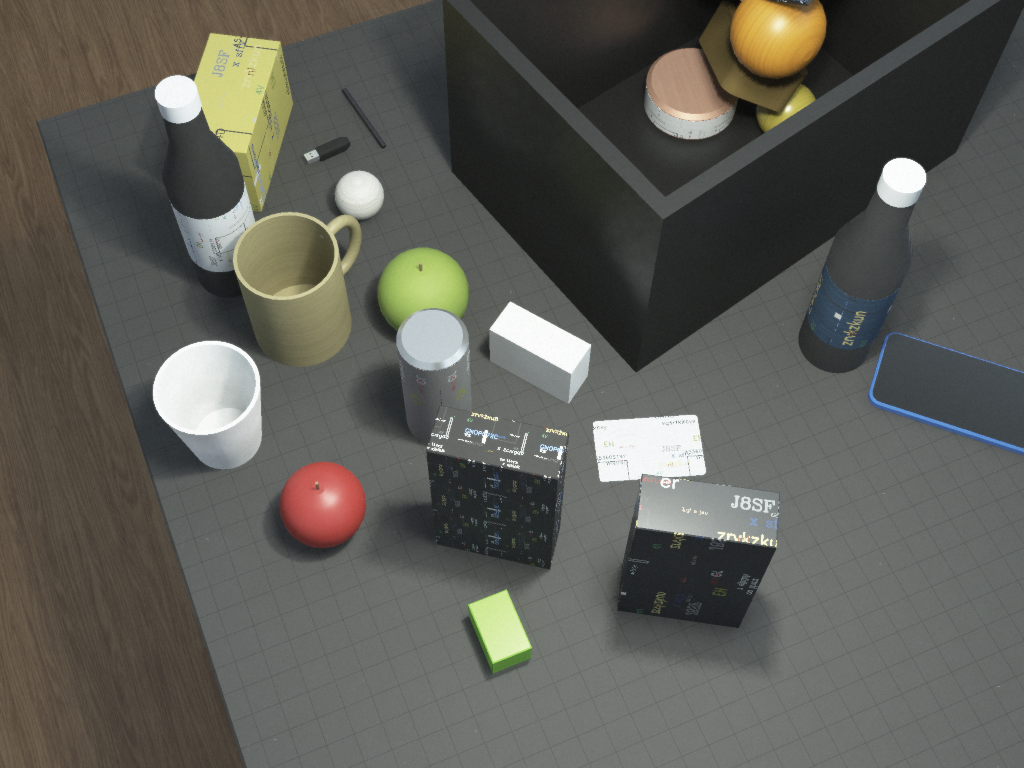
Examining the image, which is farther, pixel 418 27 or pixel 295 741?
pixel 418 27

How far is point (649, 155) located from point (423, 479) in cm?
37.6

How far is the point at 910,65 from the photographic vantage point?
103.0cm

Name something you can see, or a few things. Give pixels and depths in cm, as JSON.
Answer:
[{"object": "box", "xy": [496, 485], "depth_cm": 94.3}, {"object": "can", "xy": [687, 96], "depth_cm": 123.5}]

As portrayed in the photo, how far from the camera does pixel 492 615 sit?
1.015 m

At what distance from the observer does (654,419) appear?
1.122 meters

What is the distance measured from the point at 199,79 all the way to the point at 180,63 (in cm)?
105.1

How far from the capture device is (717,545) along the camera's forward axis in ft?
2.968

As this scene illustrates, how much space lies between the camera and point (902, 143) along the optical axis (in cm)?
114.5

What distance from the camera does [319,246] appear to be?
43.98 inches

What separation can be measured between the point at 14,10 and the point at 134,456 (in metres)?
0.850

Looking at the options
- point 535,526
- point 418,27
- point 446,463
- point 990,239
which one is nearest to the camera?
point 446,463

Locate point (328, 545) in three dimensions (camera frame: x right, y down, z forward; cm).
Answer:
(-13.9, 12.2, 104.0)

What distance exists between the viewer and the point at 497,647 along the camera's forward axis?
100.4cm

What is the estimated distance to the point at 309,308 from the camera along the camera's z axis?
3.512ft

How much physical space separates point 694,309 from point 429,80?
361 millimetres

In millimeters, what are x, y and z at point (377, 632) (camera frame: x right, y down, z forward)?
(-101, 187, 1036)
